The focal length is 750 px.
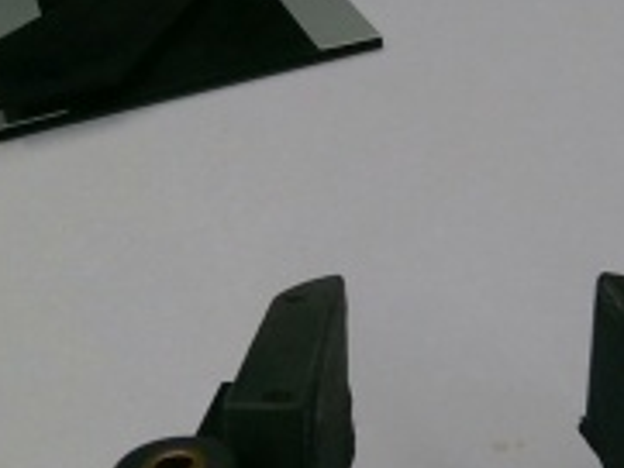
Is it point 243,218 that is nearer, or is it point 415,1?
point 243,218

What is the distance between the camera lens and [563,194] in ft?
0.841

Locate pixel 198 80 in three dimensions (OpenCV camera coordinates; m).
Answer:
(-0.044, -0.061, 0.315)

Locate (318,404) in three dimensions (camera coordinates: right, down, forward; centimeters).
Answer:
(0.1, 1.7, 7.4)

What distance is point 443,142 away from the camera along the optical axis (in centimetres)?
28.1

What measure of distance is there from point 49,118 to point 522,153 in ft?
0.588

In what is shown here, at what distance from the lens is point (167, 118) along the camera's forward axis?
0.304 metres

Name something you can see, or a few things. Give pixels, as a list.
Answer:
- mirror (167, 15)

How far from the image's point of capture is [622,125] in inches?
11.13

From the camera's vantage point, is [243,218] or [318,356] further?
[243,218]

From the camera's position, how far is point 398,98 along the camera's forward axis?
1.001 feet

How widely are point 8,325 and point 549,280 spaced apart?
163 mm

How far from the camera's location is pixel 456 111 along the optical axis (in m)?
0.295

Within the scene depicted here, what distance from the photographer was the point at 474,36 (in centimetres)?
33.6

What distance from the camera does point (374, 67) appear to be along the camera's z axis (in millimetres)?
323

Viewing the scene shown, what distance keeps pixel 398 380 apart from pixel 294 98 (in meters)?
0.144

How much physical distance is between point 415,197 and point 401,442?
3.81 inches

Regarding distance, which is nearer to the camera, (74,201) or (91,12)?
(74,201)
